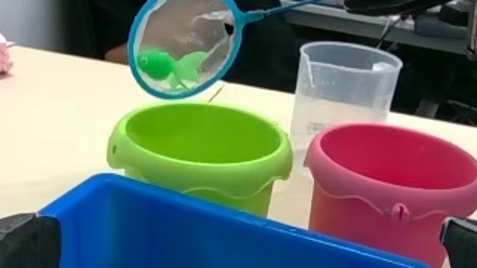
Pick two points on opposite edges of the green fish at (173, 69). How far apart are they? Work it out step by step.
Actual size ≈ 4.0 cm
Edge pixels: (139, 68), (198, 70)
Size in pixels = √((198 − 139)² + (70 − 68)²) = 59 px
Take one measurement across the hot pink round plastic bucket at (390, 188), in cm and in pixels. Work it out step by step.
Actual size ≈ 10.1 cm
Edge pixels: (306, 161), (468, 214)
Size in pixels = √((468 − 306)² + (214 − 161)²) = 170 px
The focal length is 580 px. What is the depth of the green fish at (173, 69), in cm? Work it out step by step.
Depth = focal length × actual size ÷ size in pixels = 580 × 4.0 ÷ 59 = 39.3 cm
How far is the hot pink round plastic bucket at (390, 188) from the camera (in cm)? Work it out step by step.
Depth = focal length × actual size ÷ size in pixels = 580 × 10.1 ÷ 170 = 34.5 cm
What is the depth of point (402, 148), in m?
0.407
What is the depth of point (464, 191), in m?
0.330
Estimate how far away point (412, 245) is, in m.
0.350
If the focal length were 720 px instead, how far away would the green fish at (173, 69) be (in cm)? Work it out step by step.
Depth = focal length × actual size ÷ size in pixels = 720 × 4.0 ÷ 59 = 48.8 cm
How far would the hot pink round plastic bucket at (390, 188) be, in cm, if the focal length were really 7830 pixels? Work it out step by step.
Depth = focal length × actual size ÷ size in pixels = 7830 × 10.1 ÷ 170 = 465.2 cm
